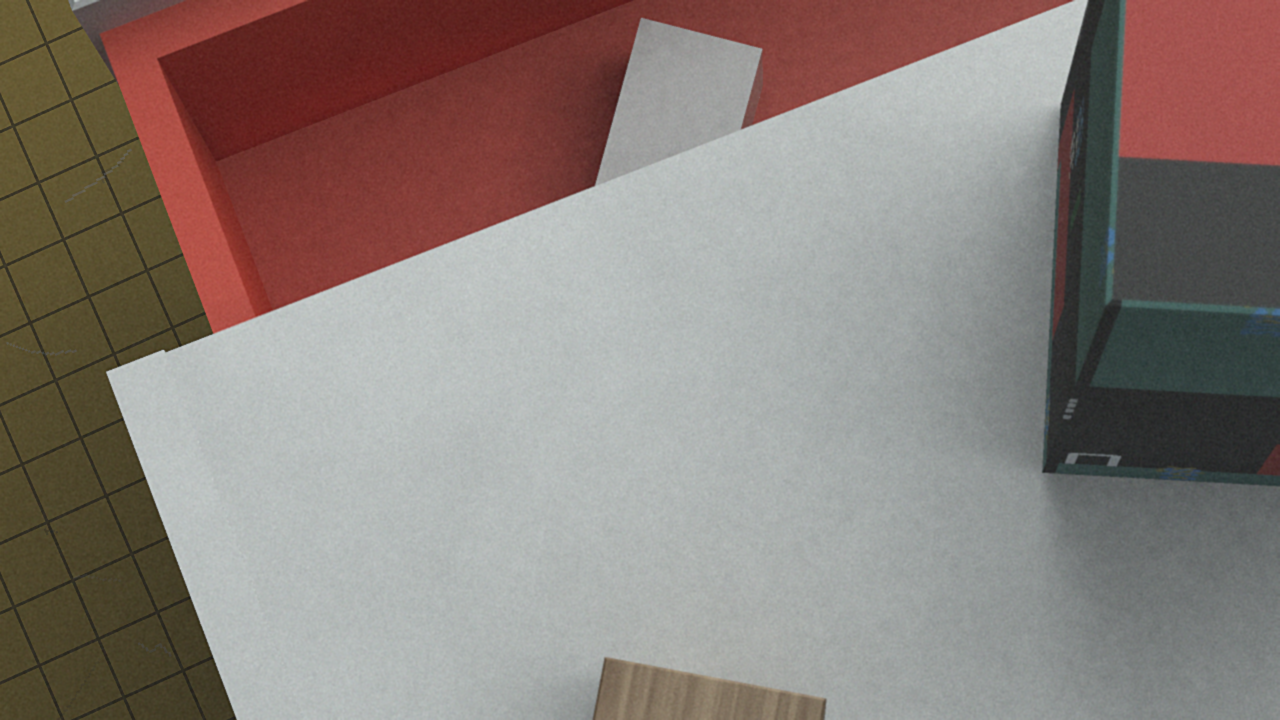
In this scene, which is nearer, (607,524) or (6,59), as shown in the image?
(607,524)

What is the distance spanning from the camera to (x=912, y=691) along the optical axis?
85.5 cm

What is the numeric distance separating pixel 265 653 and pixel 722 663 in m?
0.077

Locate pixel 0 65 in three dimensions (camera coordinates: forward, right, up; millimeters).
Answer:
(1438, -180, 83)

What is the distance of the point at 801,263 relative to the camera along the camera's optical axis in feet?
2.843

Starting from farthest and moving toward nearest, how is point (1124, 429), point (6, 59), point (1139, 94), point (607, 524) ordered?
point (6, 59), point (607, 524), point (1124, 429), point (1139, 94)

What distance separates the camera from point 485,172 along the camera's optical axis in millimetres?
1004

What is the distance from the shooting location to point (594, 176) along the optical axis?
1.004m

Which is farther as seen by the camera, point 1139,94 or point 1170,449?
point 1170,449

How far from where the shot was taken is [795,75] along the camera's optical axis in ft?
3.299

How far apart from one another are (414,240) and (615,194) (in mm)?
140

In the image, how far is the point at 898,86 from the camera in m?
0.871

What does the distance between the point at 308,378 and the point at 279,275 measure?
139mm

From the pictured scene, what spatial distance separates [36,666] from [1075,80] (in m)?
0.653

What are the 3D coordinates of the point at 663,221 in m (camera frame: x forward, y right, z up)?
(0.868, 0.004, 0.024)

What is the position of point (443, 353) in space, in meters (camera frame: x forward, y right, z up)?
(0.866, -0.033, 0.001)

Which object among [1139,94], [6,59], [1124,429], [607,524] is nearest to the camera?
[1139,94]

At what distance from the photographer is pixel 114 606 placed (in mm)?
1413

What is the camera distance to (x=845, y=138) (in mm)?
870

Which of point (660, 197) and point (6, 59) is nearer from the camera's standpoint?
point (660, 197)

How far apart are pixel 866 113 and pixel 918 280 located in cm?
3.0

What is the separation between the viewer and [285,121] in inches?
39.20

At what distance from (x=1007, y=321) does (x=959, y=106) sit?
0.038 m
